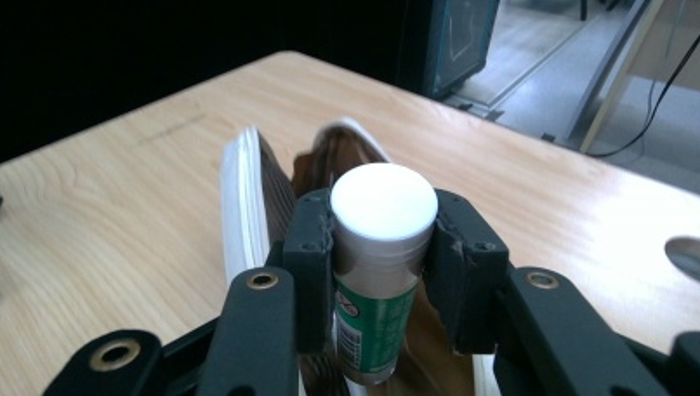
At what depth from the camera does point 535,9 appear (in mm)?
2797

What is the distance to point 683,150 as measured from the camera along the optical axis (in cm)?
150.0

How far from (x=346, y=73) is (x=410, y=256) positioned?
1.553 feet

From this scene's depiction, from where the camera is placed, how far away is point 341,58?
147.8cm

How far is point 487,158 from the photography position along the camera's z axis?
0.38m

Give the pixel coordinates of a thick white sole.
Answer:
(245, 205)

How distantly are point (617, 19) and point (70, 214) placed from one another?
10.968 feet

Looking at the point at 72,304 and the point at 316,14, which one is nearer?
the point at 72,304

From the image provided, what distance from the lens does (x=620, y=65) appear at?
1346mm

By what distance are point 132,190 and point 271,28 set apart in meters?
1.10

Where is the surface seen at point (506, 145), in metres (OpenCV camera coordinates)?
(0.163, -0.055, 0.393)

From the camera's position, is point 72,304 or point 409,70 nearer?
point 72,304

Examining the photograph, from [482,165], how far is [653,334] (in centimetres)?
18.7

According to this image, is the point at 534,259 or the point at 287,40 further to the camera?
the point at 287,40

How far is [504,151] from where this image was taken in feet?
1.26

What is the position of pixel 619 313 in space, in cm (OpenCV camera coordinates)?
(17.9, 7.7, 25.0)

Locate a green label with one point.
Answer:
(381,325)

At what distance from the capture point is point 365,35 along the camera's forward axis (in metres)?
1.37

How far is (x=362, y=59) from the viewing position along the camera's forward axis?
143.7 cm
